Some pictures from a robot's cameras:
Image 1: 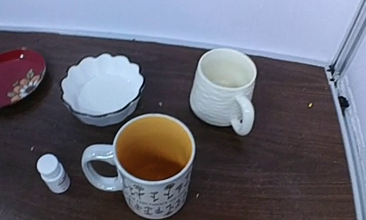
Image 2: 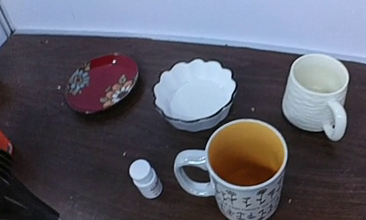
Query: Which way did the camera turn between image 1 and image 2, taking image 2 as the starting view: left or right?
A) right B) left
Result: A
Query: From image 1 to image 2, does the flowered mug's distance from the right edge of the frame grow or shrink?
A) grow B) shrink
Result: B
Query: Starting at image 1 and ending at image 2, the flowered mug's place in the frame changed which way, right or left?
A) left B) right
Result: B
